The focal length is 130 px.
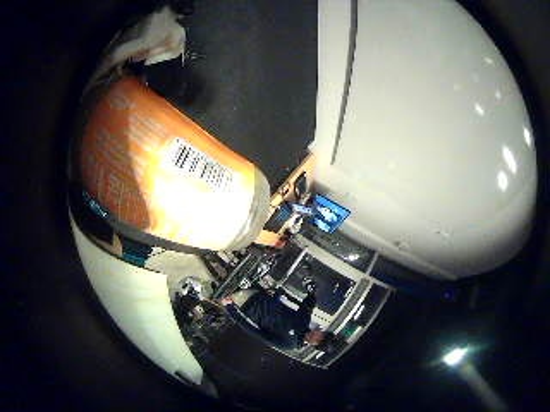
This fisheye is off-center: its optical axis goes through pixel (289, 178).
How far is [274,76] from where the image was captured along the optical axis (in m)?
0.359

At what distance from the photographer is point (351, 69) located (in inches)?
17.61

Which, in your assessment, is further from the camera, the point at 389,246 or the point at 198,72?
the point at 389,246

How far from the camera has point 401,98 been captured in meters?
0.407

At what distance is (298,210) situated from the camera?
1035 mm

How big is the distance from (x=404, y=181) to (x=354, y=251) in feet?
9.075

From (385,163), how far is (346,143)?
0.907 ft

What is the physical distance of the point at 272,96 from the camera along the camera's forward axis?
0.398 meters

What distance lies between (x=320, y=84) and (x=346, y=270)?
2.861 metres

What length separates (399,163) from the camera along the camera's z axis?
2.095 ft

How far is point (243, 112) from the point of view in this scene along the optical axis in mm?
335

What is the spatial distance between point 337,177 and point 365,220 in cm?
75.3

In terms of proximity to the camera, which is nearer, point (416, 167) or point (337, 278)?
point (416, 167)

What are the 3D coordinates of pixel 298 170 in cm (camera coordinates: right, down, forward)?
(-0.3, -1.1, 89.7)

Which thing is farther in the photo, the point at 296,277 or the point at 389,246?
the point at 296,277

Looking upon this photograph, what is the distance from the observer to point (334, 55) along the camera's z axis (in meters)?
0.425

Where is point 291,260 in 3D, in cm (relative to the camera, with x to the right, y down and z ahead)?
(-19.4, 231.7, 301.9)

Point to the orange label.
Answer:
(164, 184)
